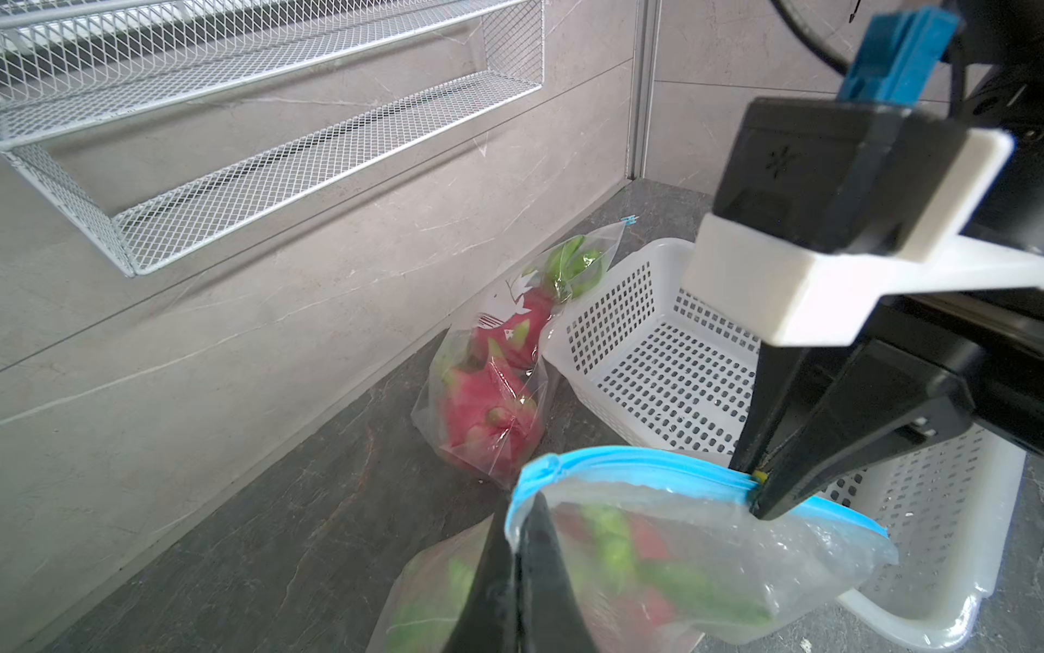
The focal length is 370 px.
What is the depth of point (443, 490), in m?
0.41
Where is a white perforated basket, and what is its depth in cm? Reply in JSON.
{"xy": [658, 363], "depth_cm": 48.9}
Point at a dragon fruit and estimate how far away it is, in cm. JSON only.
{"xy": [495, 427], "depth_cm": 33.6}
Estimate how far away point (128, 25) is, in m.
0.27
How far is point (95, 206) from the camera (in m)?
0.28
